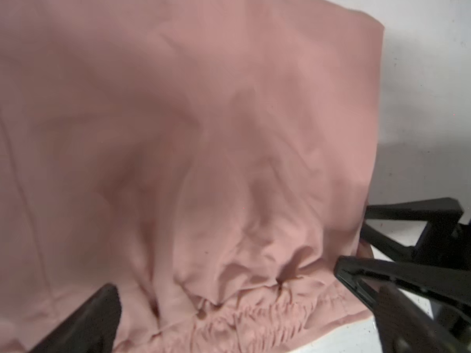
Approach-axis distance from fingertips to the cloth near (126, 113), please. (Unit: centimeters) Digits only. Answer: 9.6
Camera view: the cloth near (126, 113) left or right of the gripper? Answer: left
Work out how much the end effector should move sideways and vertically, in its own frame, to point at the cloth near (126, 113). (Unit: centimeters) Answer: 7.3 to the left, 3.0 up
